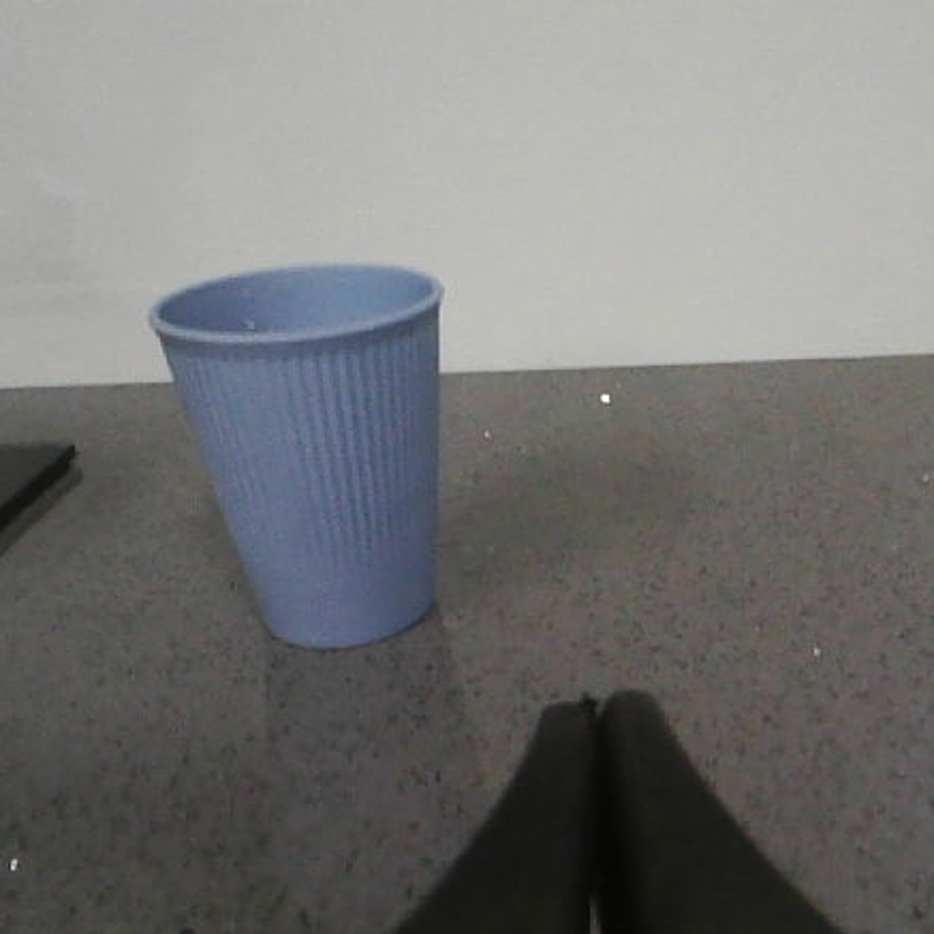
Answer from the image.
### How long is the cup at [304, 368] at its longest point, in cm? Number only.
11.8

